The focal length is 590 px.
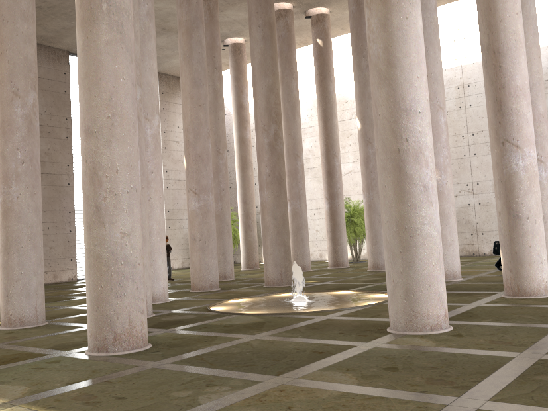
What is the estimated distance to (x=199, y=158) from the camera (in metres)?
16.7

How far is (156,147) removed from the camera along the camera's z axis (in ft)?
46.9

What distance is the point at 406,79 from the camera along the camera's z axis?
314 inches

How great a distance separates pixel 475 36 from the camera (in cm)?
2486

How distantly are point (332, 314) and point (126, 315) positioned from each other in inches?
151

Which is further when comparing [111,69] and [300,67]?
[300,67]

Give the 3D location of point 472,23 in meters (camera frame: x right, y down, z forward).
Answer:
(8.51, -7.80, 24.92)

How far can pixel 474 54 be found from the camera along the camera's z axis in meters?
24.9

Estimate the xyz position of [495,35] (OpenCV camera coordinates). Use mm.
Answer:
(4176, -3204, 10958)

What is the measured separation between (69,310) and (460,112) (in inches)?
725

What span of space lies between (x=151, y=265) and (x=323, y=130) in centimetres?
1152

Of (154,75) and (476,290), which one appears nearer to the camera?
(476,290)

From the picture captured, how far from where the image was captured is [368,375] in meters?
5.77

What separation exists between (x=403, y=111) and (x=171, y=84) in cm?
2546

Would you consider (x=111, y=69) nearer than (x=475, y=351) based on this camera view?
No

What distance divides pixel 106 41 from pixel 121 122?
1.14 metres

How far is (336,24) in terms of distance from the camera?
1006 inches

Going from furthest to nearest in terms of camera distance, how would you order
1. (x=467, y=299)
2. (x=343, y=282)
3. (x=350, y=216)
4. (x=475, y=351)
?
(x=350, y=216)
(x=343, y=282)
(x=467, y=299)
(x=475, y=351)

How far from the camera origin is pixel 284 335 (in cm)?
835

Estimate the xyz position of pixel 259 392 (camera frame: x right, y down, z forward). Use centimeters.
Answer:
(-13, 171, 542)

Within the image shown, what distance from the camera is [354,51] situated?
20662 millimetres

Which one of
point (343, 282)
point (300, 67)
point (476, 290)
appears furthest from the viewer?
point (300, 67)

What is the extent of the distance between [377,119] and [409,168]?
0.86 m
